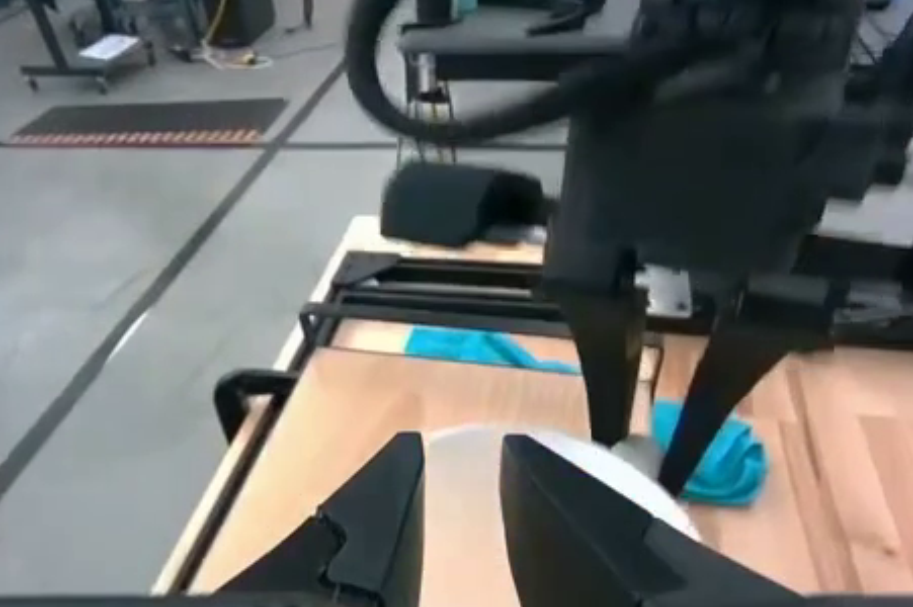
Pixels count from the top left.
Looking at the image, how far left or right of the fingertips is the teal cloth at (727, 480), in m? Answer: Probably 0.218 m to the right.
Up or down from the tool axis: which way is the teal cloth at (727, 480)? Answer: It's down in the gripper's frame.
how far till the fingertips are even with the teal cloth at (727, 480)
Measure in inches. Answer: 12.0 in ahead.
